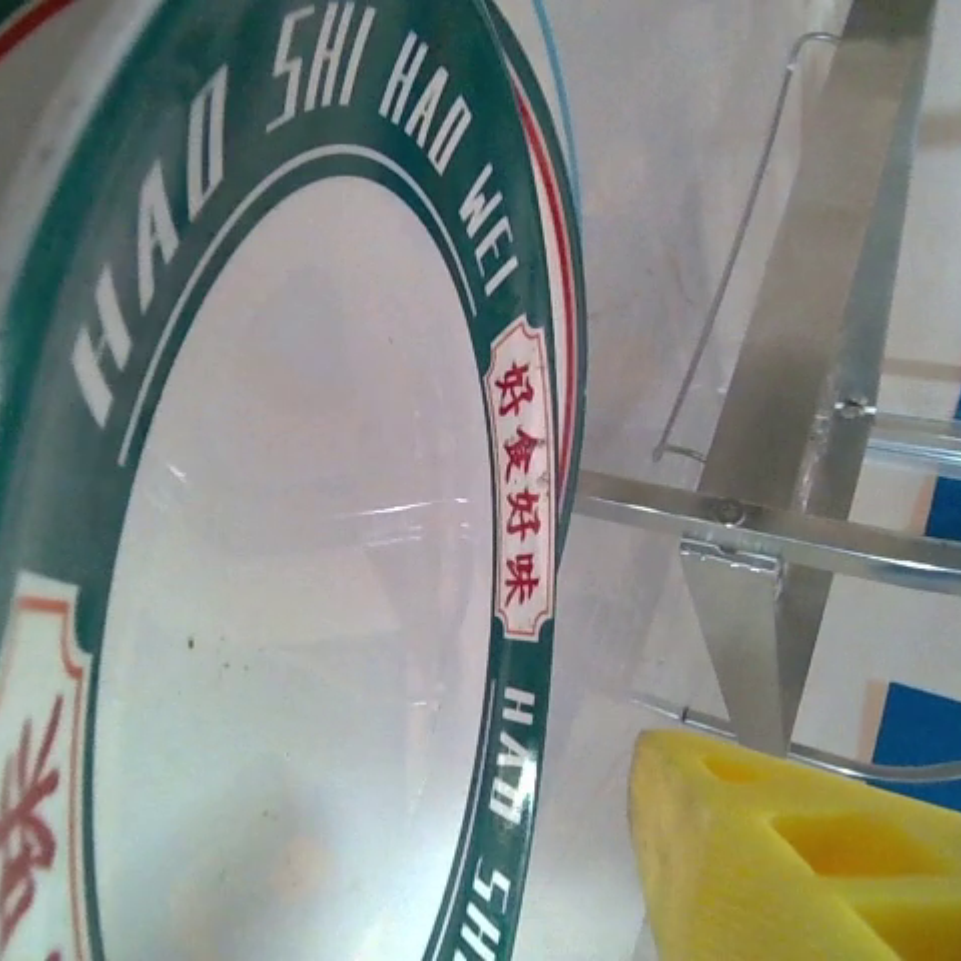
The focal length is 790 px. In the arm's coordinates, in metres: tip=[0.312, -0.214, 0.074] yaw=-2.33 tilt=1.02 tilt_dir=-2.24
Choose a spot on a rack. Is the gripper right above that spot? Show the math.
Rack: at (795, 501)
Spot straight below the gripper: (96, 638)
Gap right in the image: about 0.198 m
Gap up in the image: about -0.033 m, ignoring height (the point only appears above the landing spot because of the viewpoint)
Image right, in the arm's axes = (cos(yaw), sin(yaw)) = (cos(-2.33), sin(-2.33)) = (-0.688, -0.725)
Image up, in the arm's axes = (-sin(yaw), cos(yaw)) = (0.725, -0.688)
Move = gap right * image right + gap up * image up = 0.198 * (-0.688, -0.725) + (-0.033) * (0.725, -0.688) = (-0.160, -0.121) m
New position = tip + move = (0.312, -0.214) + (-0.160, -0.121) = (0.152, -0.335) m
Distance to move = sqrt((-0.160)^2 + (-0.121)^2) = 0.201 m
Lined up (within 0.02 m)? 0.201 >= 0.02, so no
